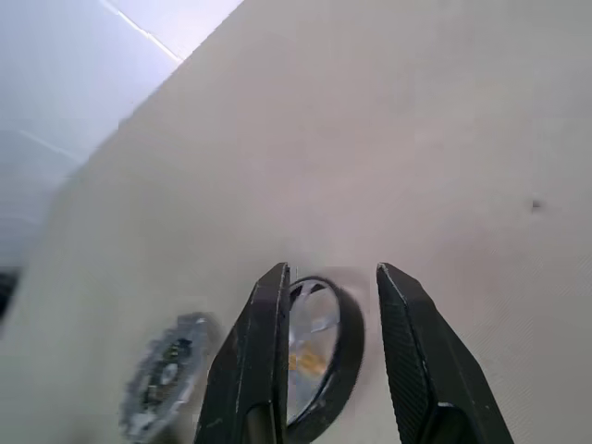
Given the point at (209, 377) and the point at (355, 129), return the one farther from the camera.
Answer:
That's the point at (355, 129).
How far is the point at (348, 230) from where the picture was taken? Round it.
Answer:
The camera is 19 centimetres from the point at (348, 230).
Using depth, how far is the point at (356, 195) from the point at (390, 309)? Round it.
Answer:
It comes to 12 centimetres.
